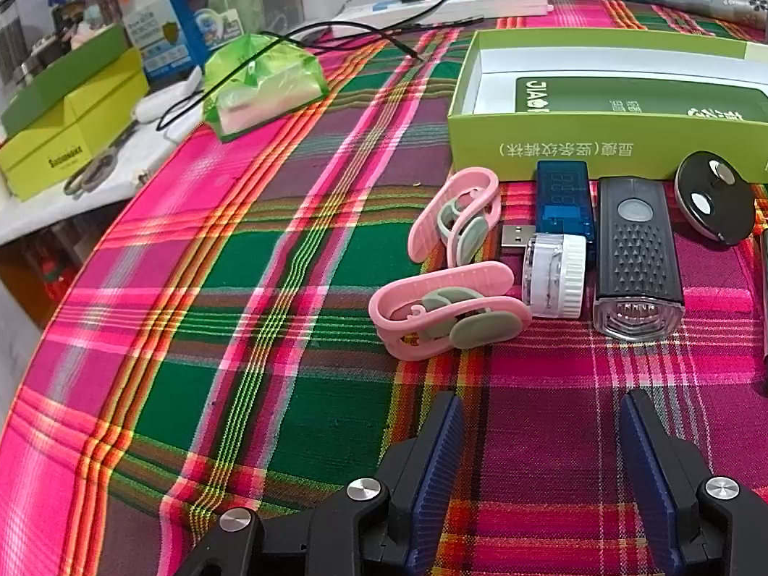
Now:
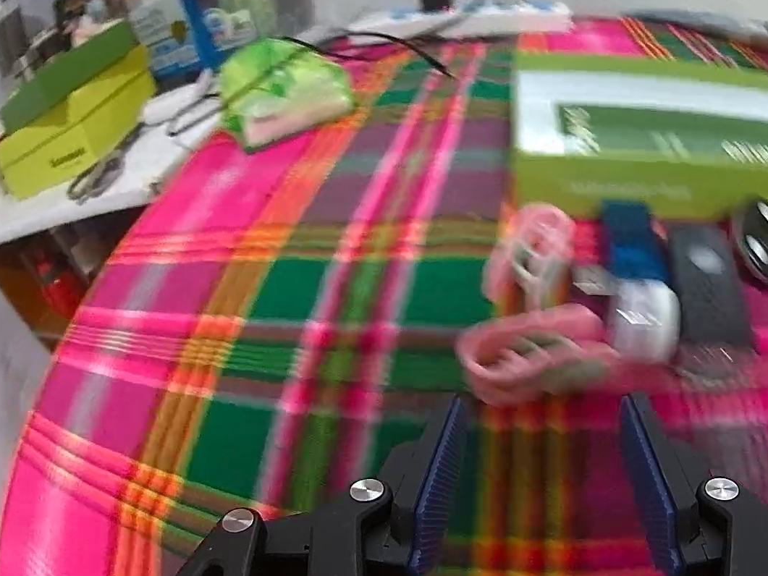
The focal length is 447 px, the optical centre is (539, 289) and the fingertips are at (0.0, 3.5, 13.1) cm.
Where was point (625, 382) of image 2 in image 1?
[539, 339]
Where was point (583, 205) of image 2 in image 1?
[521, 167]
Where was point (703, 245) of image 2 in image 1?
[634, 199]
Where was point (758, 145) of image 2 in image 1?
[726, 110]
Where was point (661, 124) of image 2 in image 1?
[624, 92]
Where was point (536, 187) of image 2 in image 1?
[473, 151]
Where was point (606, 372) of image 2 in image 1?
[517, 327]
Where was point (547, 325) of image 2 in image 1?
[460, 280]
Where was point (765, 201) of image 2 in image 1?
[716, 156]
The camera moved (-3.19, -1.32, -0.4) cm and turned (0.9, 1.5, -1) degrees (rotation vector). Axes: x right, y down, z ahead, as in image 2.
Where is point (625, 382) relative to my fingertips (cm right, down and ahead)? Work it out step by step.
In image 1: (539, 339)
Lens distortion: small
With the camera's turn undone = (539, 339) rotated by (-0.9, -1.5, 1) degrees = (526, 346)
Shift in x = 526 − 625 = -99 px
Pixels from centre = 526 − 539 = -13 px
Depth = (focal length × move right − pixels from centre × move ahead) ÷ shift = (447 × (-3.19) − (-13) × (-0.4)) ÷ (-99) = (-1425.93 − 5.2) ÷ (-99) = -1431.13 ÷ (-99) = 14.5 cm
Right of the camera = (x − centre x) × depth ÷ focal length = (625 − 539) × 14.5 ÷ 447 = 2.8 cm
Down from the camera = (y − centre y) × depth ÷ focal length = (382 − 289) × 14.5 ÷ 447 = 3.0 cm
From the fingertips = (right, down, depth) − fingertips = (2.8, 3.0, 14.5) − (0.0, 3.5, 13.1) = (2.8, -0.5, 1.4) cm
Is that point where the fingertips would close? maybe
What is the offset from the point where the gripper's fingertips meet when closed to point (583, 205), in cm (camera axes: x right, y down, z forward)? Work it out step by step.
In image 1: (521, 167)
Lens distortion: small
With the camera's turn undone = (521, 167) rotated by (-0.9, -1.5, 1) degrees = (511, 174)
Shift in x = 511 − 583 = -72 px
Pixels from centre = 511 − 539 = -28 px
Depth = (focal length × move right − pixels from centre × move ahead) ÷ shift = (447 × (-3.19) − (-28) × (-0.4)) ÷ (-72) = (-1425.93 − 11.2) ÷ (-72) = -1437.13 ÷ (-72) = 20.0 cm
Right of the camera = (x − centre x) × depth ÷ focal length = (583 − 539) × 20.0 ÷ 447 = 2.0 cm
Down from the camera = (y − centre y) × depth ÷ focal length = (205 − 289) × 20.0 ÷ 447 = -3.8 cm
From the fingertips = (right, down, depth) − fingertips = (2.0, -3.8, 20.0) − (0.0, 3.5, 13.1) = (2.0, -7.3, 6.9) cm
Is that point where the fingertips would close? no
